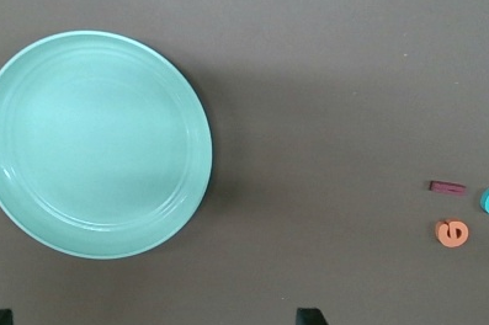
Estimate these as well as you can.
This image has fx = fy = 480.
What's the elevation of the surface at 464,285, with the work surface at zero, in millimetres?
0 millimetres
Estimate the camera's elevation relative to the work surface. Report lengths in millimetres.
399 millimetres
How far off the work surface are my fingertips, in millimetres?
256 millimetres
